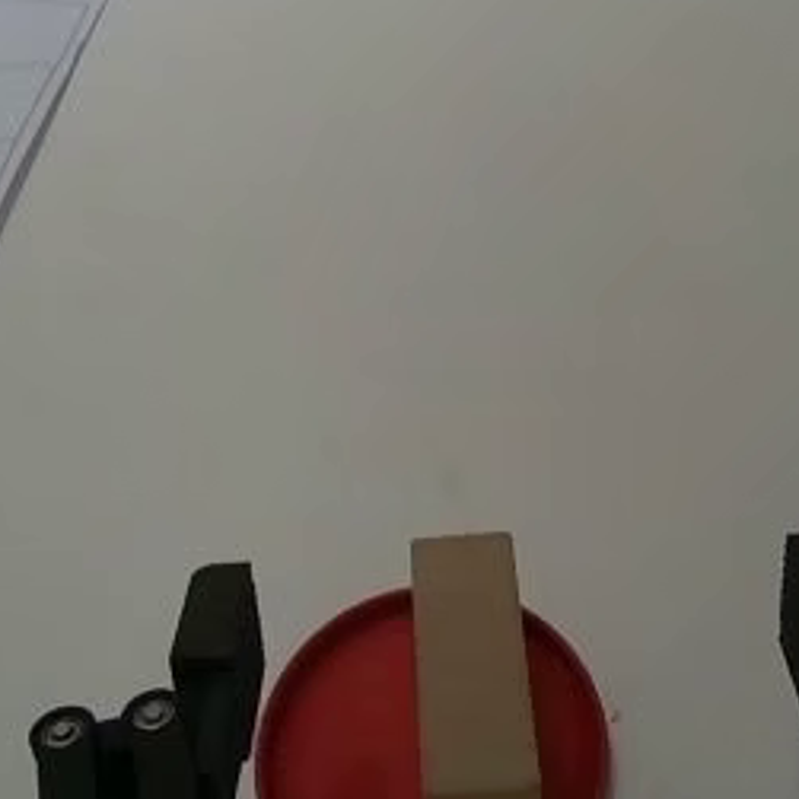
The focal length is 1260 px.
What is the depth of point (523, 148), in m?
0.34
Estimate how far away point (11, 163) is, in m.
0.34
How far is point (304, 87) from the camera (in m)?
0.36
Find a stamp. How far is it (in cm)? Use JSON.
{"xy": [466, 689], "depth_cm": 20.5}
